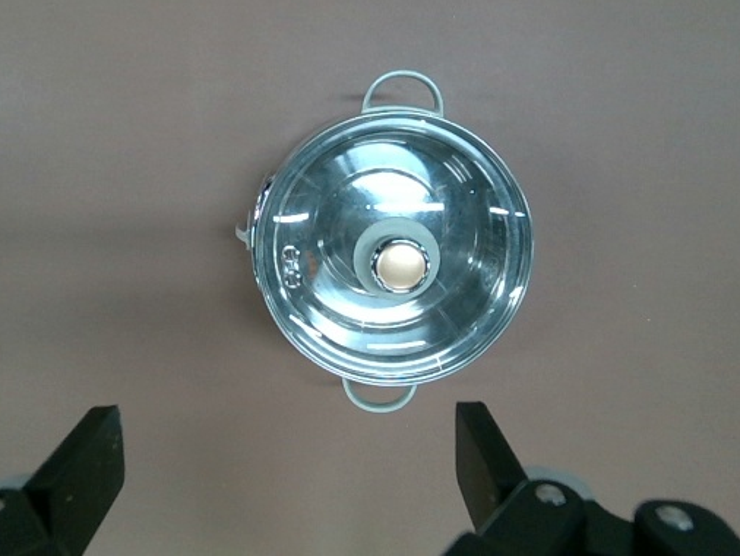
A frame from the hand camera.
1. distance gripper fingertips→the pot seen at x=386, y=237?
294 millimeters.
